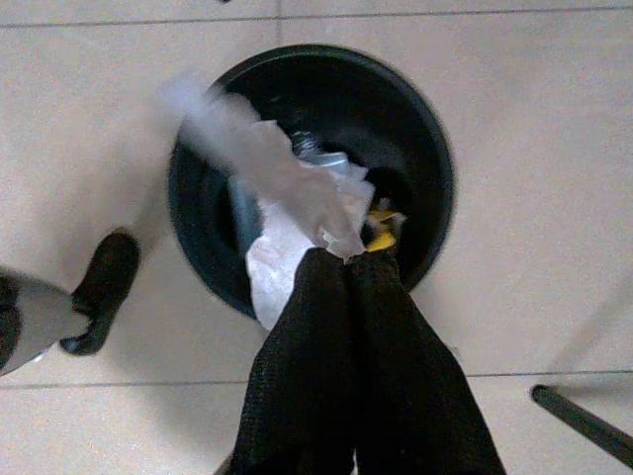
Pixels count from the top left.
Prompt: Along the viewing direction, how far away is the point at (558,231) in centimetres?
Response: 59.2

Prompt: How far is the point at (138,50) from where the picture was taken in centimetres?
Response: 59.8

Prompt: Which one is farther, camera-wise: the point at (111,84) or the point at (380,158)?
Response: point at (111,84)

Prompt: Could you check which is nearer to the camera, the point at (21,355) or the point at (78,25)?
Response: point at (21,355)

